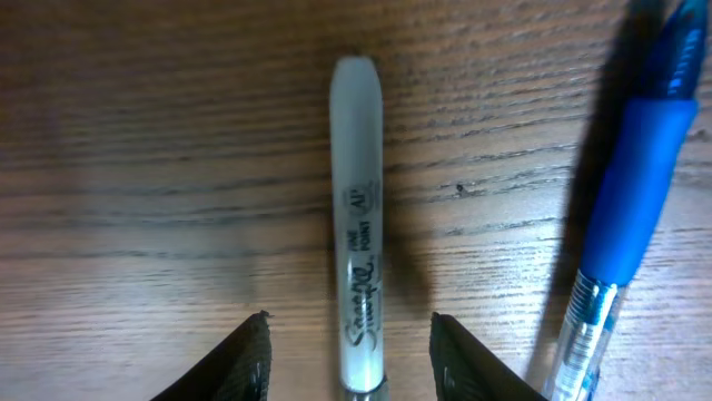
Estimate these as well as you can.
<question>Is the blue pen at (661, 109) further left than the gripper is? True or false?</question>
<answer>false</answer>
